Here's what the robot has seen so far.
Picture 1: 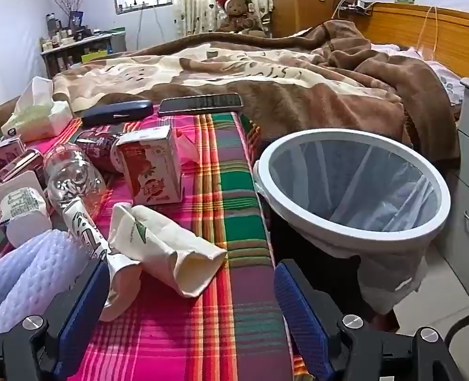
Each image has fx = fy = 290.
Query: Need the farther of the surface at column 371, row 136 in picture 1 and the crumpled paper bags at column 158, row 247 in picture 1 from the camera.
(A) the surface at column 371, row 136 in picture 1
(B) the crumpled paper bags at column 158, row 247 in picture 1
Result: A
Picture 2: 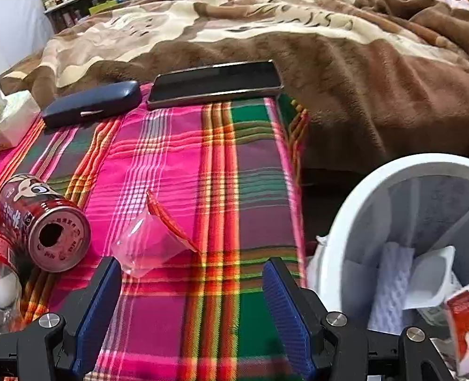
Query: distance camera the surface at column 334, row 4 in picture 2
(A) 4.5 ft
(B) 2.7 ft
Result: B
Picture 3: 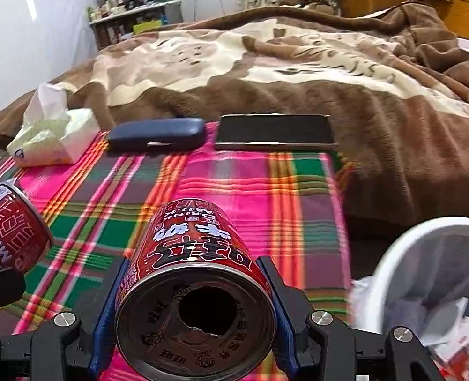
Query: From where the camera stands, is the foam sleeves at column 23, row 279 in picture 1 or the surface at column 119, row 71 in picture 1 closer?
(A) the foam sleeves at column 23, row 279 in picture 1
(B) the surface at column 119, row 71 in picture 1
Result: A
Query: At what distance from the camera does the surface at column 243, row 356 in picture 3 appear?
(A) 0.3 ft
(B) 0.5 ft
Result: A
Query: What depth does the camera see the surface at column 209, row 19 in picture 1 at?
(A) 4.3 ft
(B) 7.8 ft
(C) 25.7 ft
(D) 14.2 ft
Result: B
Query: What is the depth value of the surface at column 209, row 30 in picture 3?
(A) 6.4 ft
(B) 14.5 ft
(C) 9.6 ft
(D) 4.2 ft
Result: D
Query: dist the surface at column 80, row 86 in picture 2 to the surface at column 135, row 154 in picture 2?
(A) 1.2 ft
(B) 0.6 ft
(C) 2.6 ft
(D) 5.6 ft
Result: A
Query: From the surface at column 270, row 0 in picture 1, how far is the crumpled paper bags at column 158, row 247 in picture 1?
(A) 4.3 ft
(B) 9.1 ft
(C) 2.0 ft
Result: B
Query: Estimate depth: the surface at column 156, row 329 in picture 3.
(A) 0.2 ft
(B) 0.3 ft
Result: B
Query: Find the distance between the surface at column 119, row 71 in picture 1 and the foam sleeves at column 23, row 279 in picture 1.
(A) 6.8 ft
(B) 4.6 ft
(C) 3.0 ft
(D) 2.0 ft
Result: B
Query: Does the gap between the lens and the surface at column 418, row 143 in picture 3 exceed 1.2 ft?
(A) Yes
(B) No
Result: A
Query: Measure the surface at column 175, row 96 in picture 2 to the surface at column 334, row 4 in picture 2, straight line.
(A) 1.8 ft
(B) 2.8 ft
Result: B
